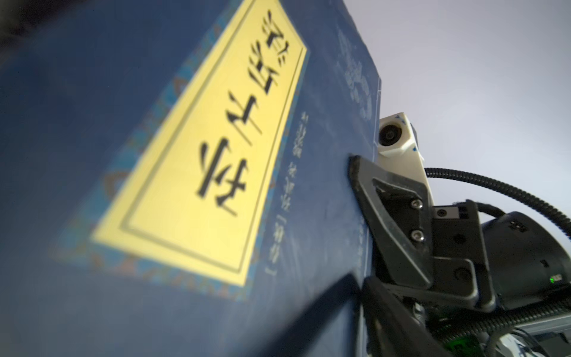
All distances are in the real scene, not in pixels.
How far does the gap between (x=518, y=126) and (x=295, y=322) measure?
69.1cm

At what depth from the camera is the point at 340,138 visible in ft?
0.34

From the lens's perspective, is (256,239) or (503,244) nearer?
(256,239)

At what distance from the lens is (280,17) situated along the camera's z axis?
0.270 ft

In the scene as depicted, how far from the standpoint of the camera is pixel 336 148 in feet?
0.32

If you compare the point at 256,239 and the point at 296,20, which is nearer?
the point at 256,239

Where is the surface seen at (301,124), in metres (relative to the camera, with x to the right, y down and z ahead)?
(0.005, -0.019, 0.081)

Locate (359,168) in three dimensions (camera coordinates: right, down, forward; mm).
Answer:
(37, -3, 104)

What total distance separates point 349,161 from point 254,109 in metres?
0.06

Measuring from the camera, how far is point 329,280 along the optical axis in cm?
7.8

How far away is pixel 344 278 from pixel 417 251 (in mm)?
58

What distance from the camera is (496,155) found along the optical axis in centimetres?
49.5

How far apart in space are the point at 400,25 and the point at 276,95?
22.90 inches

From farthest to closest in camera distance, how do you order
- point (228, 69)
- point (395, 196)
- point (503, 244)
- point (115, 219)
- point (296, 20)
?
point (503, 244) → point (395, 196) → point (296, 20) → point (228, 69) → point (115, 219)

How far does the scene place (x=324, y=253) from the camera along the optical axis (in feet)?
0.26

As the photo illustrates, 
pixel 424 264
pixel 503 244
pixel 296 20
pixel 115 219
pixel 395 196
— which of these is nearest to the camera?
pixel 115 219

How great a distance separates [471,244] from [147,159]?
17.4 centimetres

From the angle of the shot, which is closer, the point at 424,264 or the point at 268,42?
the point at 268,42

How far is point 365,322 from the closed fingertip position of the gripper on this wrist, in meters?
0.04

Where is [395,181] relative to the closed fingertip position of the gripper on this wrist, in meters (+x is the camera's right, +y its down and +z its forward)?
(0.068, -0.048, 0.033)

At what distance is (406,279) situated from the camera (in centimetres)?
11.5

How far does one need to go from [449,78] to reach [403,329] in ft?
1.99

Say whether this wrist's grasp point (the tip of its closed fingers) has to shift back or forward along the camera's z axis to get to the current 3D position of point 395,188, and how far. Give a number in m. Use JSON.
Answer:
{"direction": "forward", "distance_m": 0.032}

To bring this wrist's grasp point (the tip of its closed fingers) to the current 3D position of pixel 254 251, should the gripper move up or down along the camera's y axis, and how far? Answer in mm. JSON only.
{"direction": "up", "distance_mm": 31}

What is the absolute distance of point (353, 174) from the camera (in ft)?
0.34

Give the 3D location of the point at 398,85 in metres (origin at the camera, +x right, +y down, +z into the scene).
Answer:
(0.278, -0.215, 0.513)

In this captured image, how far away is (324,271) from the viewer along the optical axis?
0.08m
